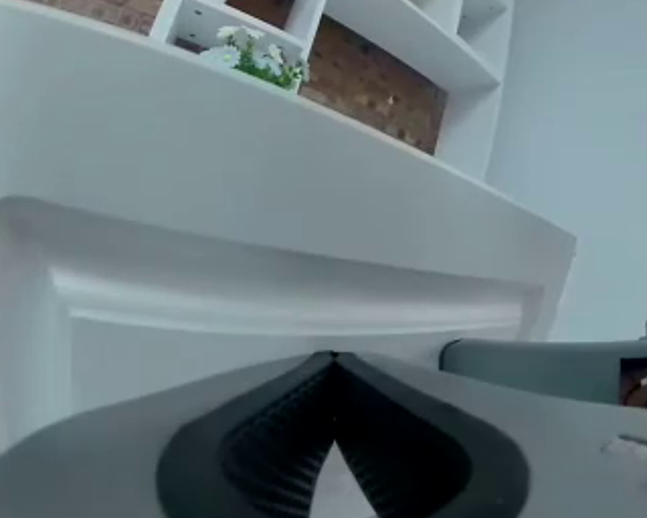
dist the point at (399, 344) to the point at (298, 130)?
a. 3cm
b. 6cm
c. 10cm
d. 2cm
c
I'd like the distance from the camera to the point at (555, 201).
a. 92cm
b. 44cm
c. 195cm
a
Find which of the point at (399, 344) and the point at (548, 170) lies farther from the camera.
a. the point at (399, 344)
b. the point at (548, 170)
b
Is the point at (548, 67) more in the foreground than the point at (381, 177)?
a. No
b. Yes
a
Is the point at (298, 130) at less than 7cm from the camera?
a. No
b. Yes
a
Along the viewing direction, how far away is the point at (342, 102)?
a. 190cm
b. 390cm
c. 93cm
c
